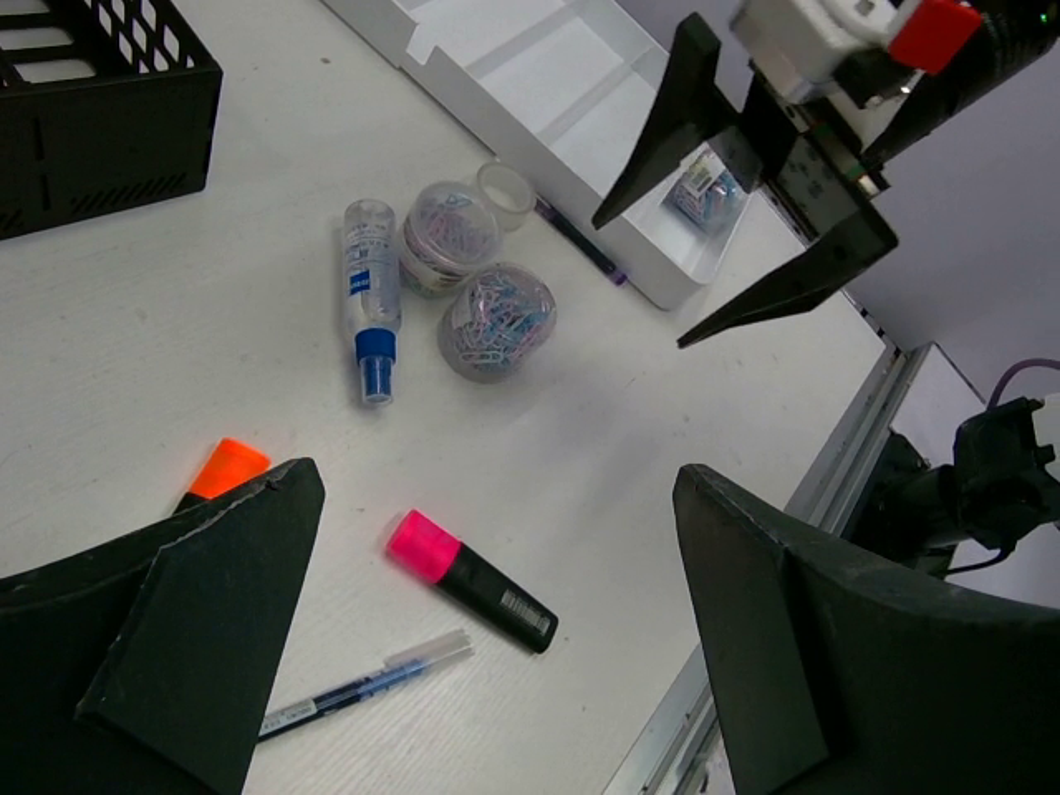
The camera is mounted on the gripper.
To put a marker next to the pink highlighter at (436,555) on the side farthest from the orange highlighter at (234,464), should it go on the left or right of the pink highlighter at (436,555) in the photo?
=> Right.
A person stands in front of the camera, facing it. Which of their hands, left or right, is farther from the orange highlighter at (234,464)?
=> Left.
